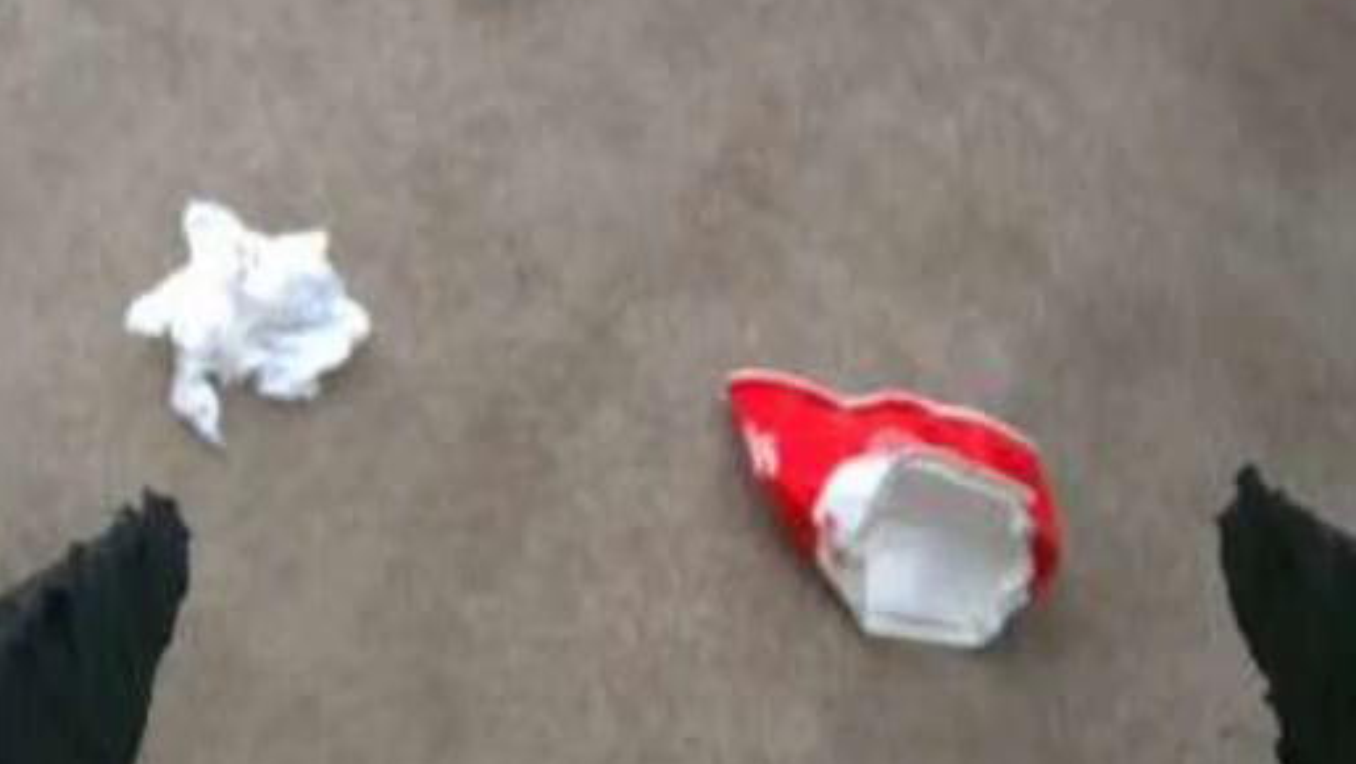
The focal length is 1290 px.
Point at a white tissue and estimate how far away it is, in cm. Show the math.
Location: (259, 314)
Endpoints: (172, 343), (328, 256)
Size in the image = √((328 - 172)² + (343 - 256)²) = 179 px
Physical size ≈ 7.5 cm
Distance from the camera = focal length · physical size / size in the image = 1290 · 7.5 / 179 = 54.1 cm
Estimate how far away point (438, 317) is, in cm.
62.5
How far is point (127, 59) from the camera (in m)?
0.656
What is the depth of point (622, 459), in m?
0.612
